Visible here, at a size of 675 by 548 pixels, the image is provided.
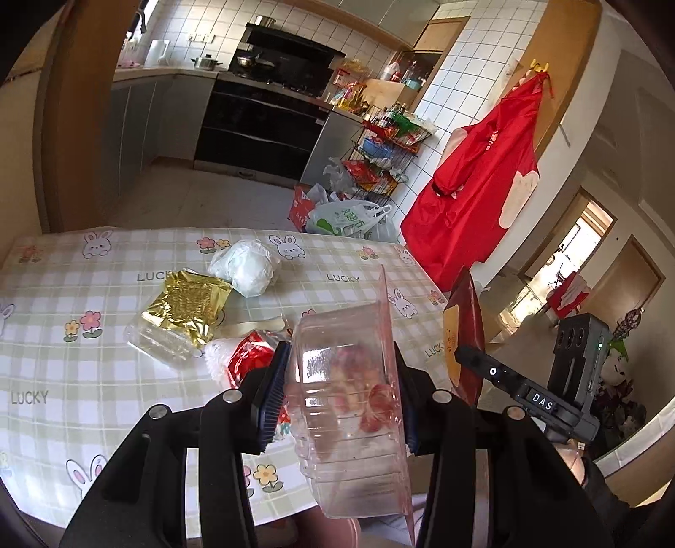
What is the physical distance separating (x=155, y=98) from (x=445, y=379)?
1929 mm

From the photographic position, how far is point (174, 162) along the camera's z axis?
1.63 metres

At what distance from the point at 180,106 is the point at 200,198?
2.491 feet

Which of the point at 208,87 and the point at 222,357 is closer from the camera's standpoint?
the point at 222,357

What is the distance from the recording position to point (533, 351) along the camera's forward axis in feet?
7.32

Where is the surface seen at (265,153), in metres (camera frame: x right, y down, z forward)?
(-0.548, -0.992, 1.804)

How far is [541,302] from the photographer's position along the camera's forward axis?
11.273 ft

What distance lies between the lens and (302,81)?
69.18 inches

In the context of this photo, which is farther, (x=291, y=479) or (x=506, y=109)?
(x=506, y=109)

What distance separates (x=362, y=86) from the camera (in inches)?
73.80

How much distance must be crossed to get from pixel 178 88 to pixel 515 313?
4220mm

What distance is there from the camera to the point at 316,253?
25.97 inches

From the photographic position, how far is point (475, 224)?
33.12 inches

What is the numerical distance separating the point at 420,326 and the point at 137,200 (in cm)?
158.9

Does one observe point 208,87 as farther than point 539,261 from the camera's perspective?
No

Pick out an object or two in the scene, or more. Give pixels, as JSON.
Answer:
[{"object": "clear plastic tray", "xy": [350, 404]}, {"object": "tabletop", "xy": [84, 379]}]

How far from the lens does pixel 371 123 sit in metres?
1.45

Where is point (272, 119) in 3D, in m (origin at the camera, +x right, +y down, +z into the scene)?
(-0.467, -1.191, 1.618)
